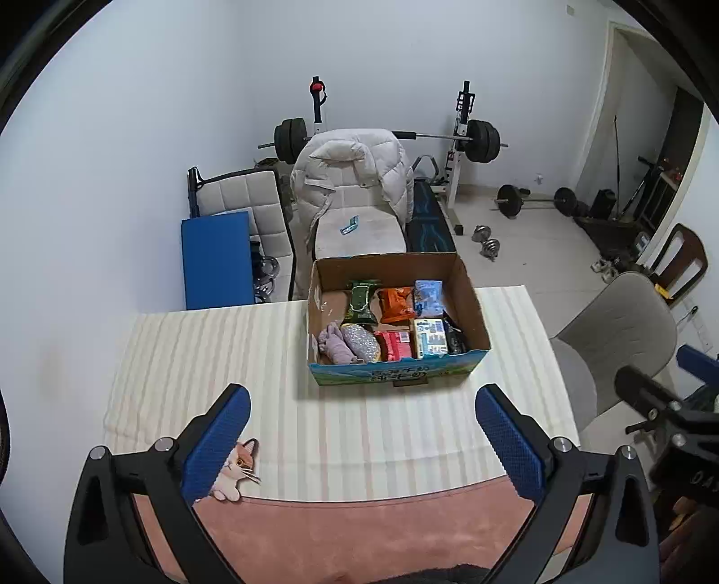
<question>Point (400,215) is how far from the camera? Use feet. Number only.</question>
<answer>4.4</answer>
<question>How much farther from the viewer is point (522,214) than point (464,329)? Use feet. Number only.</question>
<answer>4.8</answer>
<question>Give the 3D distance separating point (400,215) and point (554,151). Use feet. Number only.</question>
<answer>6.0</answer>
